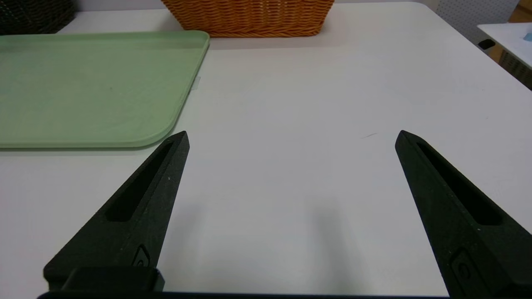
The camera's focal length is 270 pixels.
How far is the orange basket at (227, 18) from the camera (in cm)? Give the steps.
Actual size ≈ 23.1 cm
Opposite edges: (176, 18), (324, 18)
Size in the image = 324 − 176 = 148 px
Distance = focal length × actual size ÷ size in the image = 270 × 23.1 ÷ 148 = 42.1 cm
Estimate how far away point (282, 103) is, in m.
0.309
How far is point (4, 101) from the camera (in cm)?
32.8
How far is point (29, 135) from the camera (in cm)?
28.1
